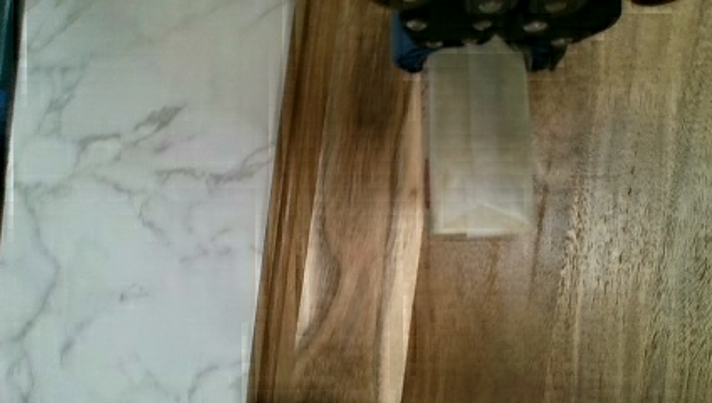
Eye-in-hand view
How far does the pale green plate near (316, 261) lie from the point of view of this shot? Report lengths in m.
no pale green plate visible

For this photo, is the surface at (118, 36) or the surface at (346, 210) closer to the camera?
the surface at (346, 210)

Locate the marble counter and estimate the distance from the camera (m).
(126, 209), 0.341m

